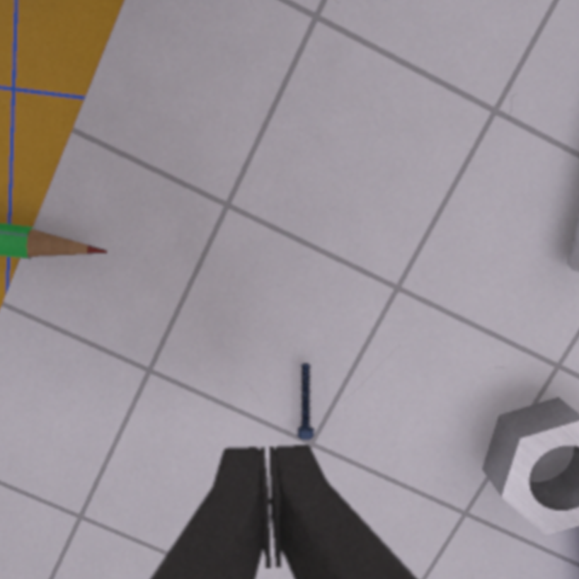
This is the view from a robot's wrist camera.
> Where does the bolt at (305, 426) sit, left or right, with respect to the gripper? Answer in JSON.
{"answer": "right"}
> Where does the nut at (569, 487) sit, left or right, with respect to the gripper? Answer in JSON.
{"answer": "right"}
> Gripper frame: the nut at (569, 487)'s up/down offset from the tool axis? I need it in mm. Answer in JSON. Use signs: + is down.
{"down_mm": 20}
